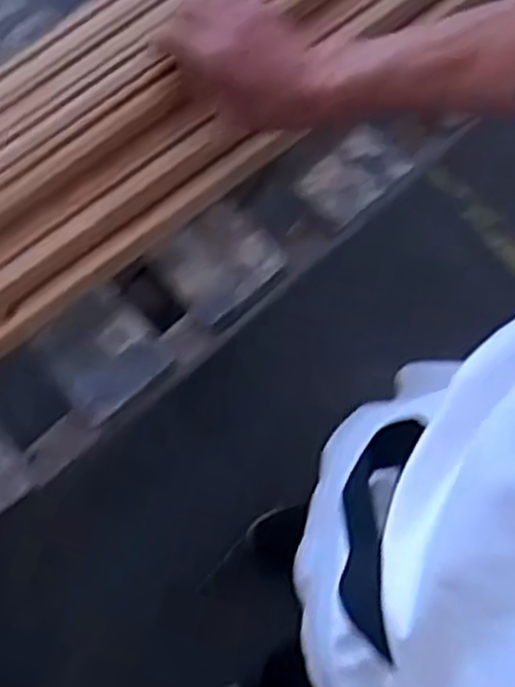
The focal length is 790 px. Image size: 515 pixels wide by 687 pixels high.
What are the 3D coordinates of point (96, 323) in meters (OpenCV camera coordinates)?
(-0.142, -0.017, 0.685)

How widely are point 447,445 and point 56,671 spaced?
1441 mm

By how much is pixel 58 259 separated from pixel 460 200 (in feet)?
3.810

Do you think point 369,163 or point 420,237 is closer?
point 369,163

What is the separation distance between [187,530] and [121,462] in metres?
0.231

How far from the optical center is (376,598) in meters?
0.418

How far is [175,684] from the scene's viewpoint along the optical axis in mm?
1740

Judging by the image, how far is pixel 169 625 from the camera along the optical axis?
1.789 m

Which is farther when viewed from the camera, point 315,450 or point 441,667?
point 315,450

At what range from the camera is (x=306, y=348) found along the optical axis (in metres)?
1.744

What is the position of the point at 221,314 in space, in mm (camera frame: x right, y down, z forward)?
(-33, -26, 713)

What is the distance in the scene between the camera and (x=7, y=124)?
1.966 feet

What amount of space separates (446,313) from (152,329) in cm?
103.5

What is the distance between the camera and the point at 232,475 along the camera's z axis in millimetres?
1879

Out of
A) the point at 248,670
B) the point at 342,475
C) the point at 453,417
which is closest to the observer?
the point at 453,417

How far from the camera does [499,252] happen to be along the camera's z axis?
63.24 inches

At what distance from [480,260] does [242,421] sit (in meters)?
0.643

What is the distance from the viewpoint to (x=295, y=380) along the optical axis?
5.879 ft

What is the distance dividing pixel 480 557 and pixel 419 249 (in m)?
1.319

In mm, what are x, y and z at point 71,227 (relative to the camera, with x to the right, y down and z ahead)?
(-154, -96, 644)

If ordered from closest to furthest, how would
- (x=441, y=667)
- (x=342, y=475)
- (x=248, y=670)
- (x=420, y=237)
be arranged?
(x=441, y=667) → (x=342, y=475) → (x=420, y=237) → (x=248, y=670)

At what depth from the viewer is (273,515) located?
4.754 feet

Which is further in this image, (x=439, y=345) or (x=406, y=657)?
(x=439, y=345)
